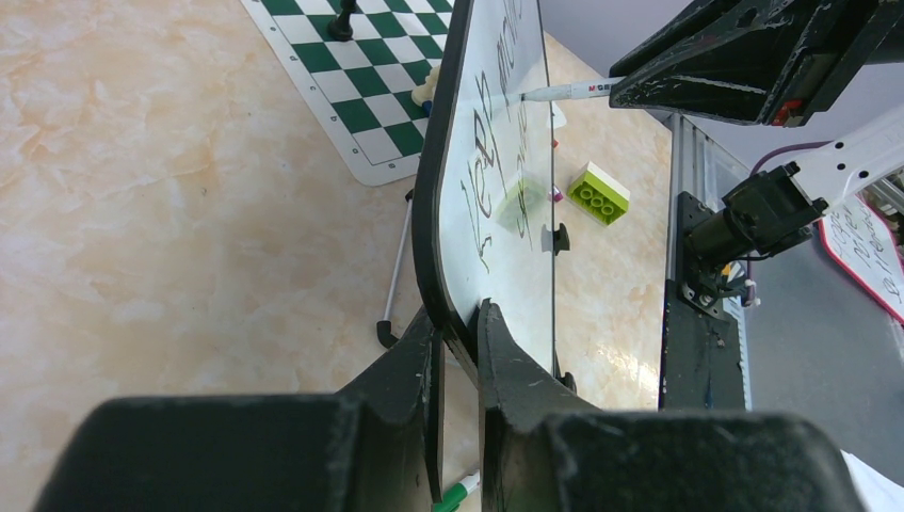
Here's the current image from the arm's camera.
**Question:** In a left-to-right mirrored copy of this picture, which half holds the white marker at <597, 88>: left or right?
**Answer:** left

**Question:** Would cropping away the left half of this picture keep the white marker at <597, 88> in view?
**Answer:** yes

